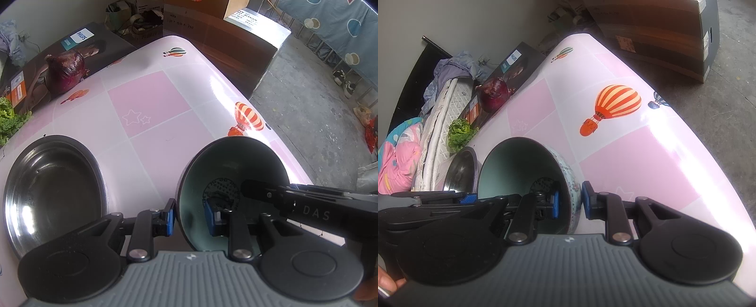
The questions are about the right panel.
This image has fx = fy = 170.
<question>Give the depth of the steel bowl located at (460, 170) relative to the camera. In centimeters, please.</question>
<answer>Roughly 31.2 centimeters.</answer>
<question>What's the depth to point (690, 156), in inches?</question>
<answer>Roughly 5.9 inches.</answer>
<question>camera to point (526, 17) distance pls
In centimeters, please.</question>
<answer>Roughly 127.8 centimeters.</answer>
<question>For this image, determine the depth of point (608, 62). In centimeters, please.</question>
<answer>Roughly 27.6 centimeters.</answer>
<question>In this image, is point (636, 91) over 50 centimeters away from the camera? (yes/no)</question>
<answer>No.</answer>
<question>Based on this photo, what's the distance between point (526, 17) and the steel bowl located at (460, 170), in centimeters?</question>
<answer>Roughly 155.4 centimeters.</answer>
